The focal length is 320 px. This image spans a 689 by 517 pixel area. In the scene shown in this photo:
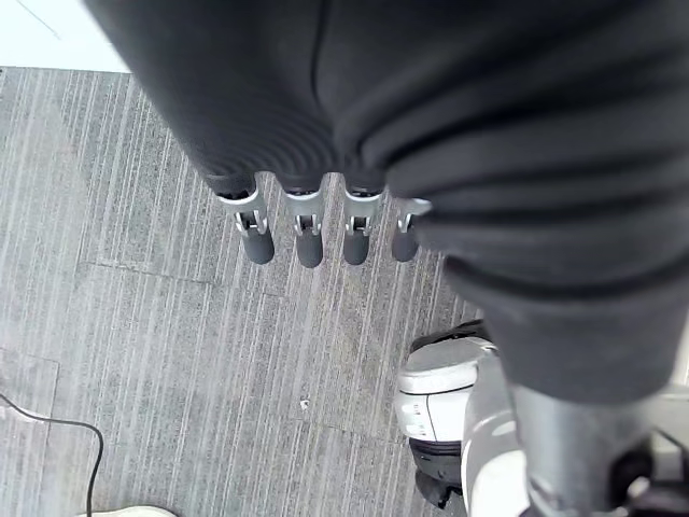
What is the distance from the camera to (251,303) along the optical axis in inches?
23.13

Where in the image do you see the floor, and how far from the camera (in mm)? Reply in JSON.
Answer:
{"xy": [163, 357], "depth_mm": 597}

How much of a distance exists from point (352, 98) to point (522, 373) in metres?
0.084

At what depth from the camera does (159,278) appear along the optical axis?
1.966ft

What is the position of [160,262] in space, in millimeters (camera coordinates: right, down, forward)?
(-359, -11, 599)

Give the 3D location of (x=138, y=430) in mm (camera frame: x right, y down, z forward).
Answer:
(-400, 297, 598)

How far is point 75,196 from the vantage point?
61.2 cm

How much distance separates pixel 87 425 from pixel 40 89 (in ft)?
2.126

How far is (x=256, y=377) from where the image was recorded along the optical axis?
58.5 centimetres

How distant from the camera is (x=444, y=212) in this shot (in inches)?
2.66

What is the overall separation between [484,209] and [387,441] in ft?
1.945

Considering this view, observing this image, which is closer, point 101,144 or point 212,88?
point 212,88

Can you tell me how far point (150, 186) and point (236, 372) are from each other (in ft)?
1.233

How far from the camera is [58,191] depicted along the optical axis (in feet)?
2.014

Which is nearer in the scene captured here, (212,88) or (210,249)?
(212,88)

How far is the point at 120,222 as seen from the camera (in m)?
0.606

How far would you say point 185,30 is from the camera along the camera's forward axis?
51 millimetres

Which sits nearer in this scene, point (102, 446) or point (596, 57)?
point (596, 57)
